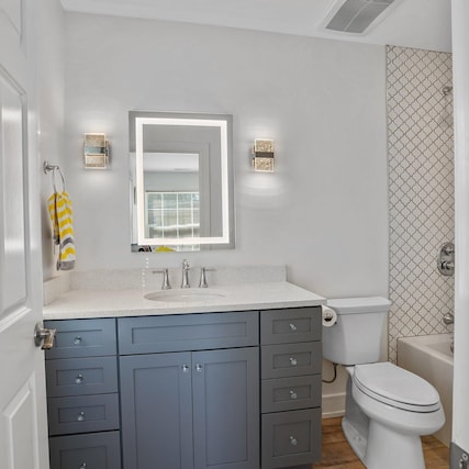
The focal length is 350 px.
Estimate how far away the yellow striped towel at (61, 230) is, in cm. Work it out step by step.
Edge pixels: (58, 192), (65, 270)
Physical span ~ 39.3 cm
Span in the image = sqrt((65 - 58)**2 + (270 - 192)**2) = 78 px
Depth = focal length * physical span / span in the image = 350 * 39.3 / 78 = 176.3 cm
